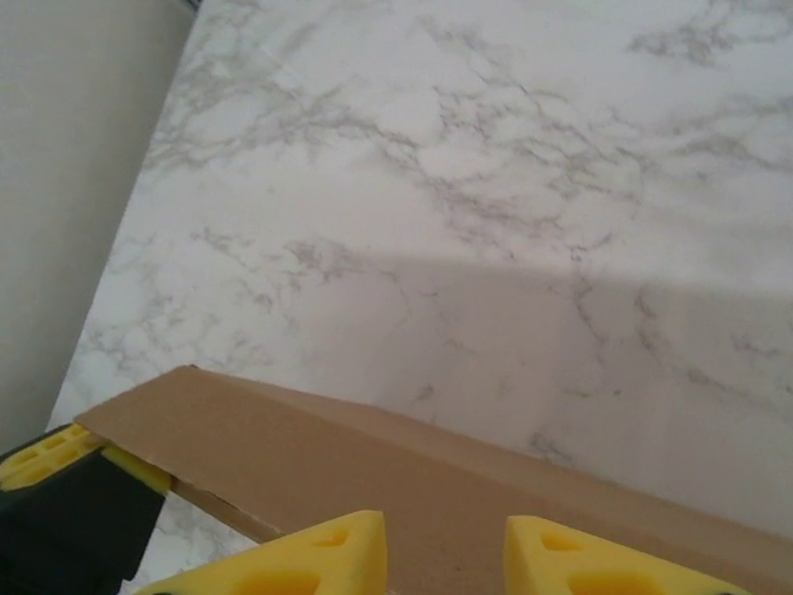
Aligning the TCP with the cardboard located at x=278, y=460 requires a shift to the left.
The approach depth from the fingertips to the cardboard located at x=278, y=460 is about 9 cm.
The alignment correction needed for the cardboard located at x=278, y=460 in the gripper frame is 6 cm to the left and 5 cm down.
